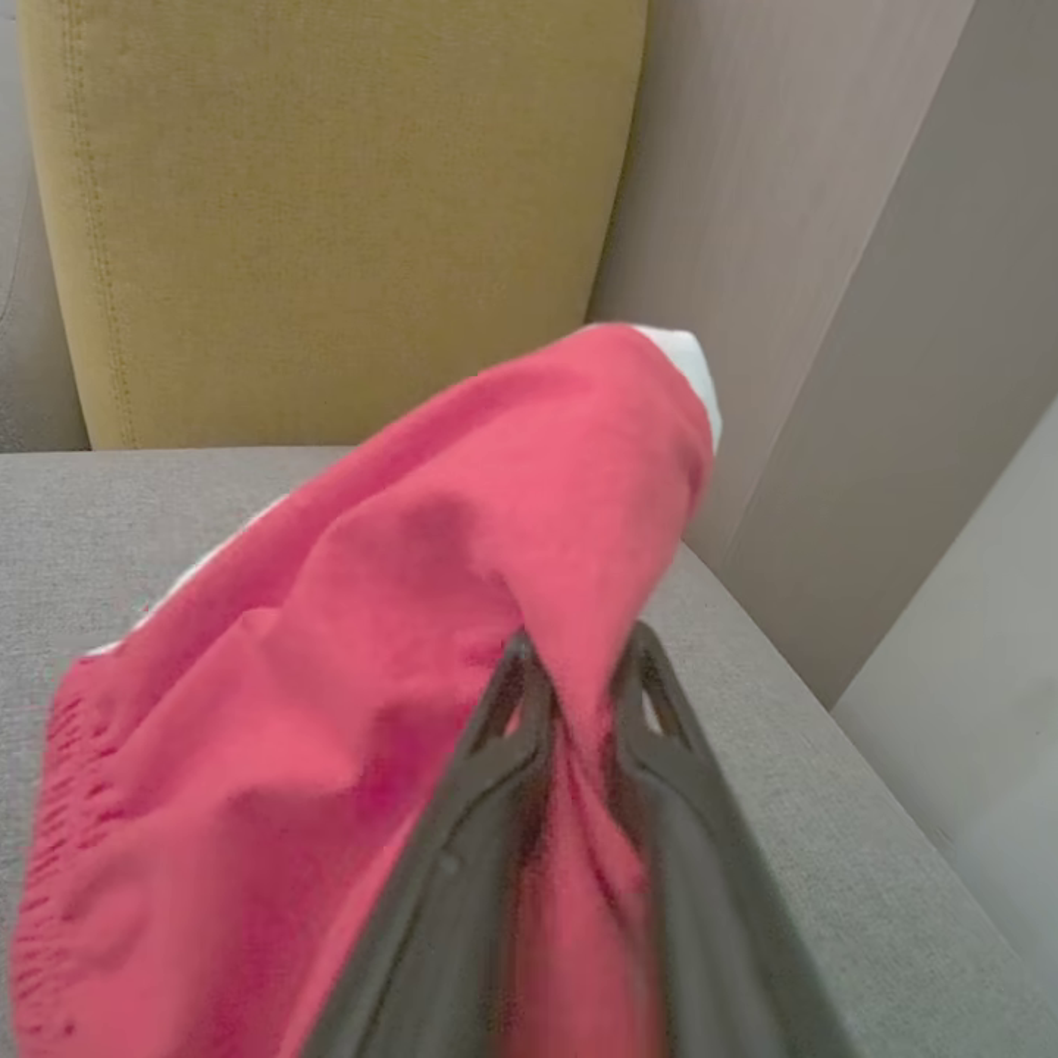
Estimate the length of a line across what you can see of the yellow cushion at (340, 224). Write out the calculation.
True size ~ 29.8 cm
Opposite edges: (46, 224), (612, 224)
Size in pixels = 612 - 46 = 566 px
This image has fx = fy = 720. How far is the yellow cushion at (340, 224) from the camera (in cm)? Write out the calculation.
Depth = focal length * true size / size in pixels = 720 * 29.8 / 566 = 37.9 cm
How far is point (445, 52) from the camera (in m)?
0.337
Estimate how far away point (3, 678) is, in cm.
20.9
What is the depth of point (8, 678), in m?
0.210
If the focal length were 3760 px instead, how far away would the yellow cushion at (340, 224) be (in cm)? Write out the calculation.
Depth = focal length * true size / size in pixels = 3760 * 29.8 / 566 = 198.0 cm
